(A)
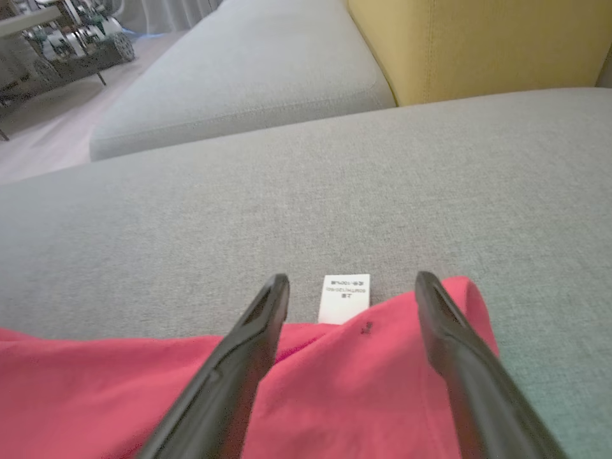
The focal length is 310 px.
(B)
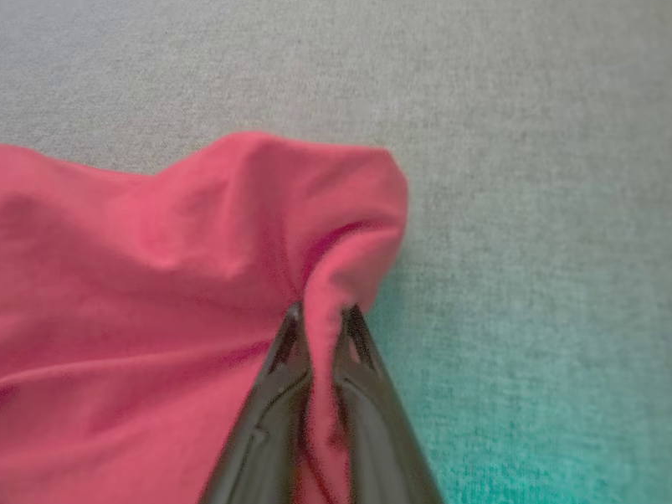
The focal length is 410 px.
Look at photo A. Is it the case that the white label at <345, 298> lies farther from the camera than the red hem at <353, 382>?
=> yes
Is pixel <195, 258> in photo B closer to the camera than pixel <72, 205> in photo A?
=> yes
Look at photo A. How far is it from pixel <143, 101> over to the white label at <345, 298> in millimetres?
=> ~567 millimetres
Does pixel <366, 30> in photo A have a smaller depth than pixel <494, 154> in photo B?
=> no
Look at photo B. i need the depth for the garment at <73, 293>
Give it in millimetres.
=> ~99 millimetres
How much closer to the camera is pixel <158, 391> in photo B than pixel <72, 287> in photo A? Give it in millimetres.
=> 133 millimetres
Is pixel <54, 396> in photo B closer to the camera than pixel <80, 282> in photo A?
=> yes
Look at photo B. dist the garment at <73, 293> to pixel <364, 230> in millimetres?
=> ~72 millimetres
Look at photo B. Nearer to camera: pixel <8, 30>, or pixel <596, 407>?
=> pixel <596, 407>
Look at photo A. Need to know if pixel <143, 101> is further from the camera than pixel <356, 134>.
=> yes
